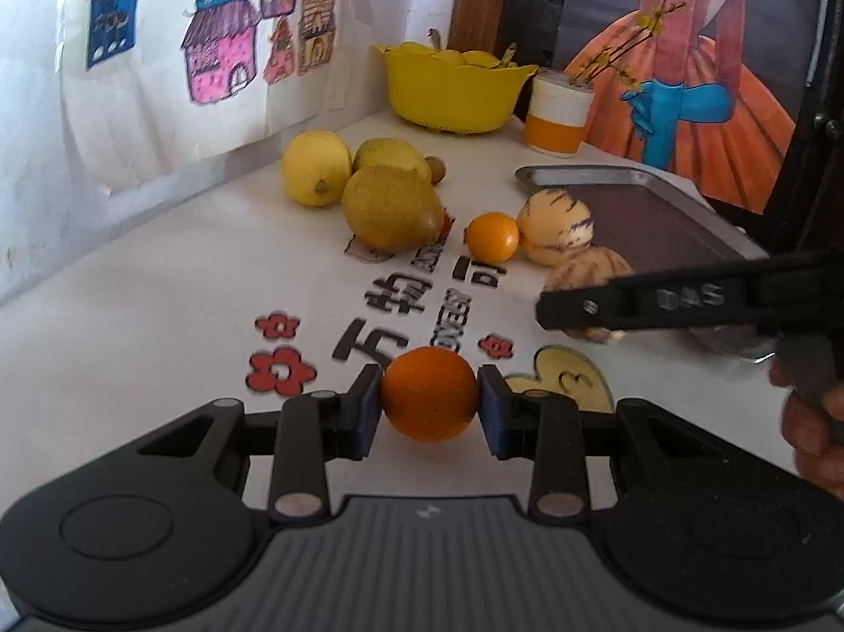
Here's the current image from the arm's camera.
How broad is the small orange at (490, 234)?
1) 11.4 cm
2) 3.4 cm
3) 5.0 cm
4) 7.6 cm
2) 3.4 cm
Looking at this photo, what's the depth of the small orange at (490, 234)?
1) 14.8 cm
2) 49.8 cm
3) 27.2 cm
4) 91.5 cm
3) 27.2 cm
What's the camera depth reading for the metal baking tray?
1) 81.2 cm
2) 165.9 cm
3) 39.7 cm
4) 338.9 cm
3) 39.7 cm
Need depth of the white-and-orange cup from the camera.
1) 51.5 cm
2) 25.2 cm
1) 51.5 cm
